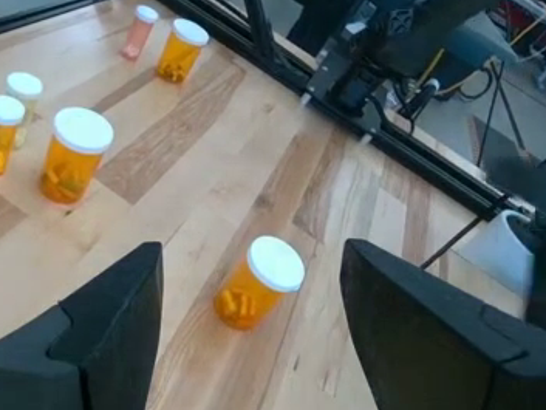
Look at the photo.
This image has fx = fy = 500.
If the white cap near column 82, row 129 slid a bit rightward in the camera's view, would the room between it and the gripper become smaller or larger?
smaller
If you faced the camera, which of your ears, left or right, would be farther from the white cap near column 82, row 129?
left
